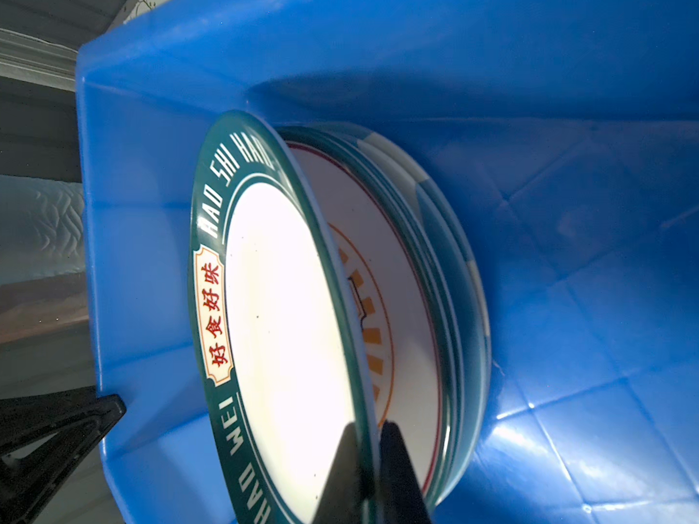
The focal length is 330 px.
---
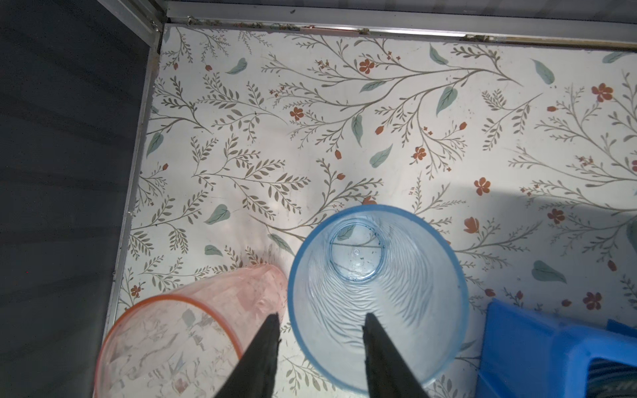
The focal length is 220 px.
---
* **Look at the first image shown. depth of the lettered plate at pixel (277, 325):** 7 inches.
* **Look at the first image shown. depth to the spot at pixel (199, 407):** 10 inches.
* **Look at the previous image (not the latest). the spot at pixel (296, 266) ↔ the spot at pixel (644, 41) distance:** 5 inches.
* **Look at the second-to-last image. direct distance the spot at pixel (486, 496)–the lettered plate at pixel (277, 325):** 5 inches.
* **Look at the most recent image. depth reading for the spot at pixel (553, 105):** 9 inches.
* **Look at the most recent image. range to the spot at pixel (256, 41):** 11 inches.
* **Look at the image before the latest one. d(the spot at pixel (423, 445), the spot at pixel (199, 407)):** 8 inches.
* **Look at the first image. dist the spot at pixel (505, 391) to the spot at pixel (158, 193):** 9 inches.
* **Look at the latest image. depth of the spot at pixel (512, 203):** 9 inches.
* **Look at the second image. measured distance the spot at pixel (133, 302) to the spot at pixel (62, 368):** 5 inches.
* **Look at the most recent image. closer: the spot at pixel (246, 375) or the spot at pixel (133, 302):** The spot at pixel (246, 375).
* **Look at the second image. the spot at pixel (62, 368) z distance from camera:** 11 inches.
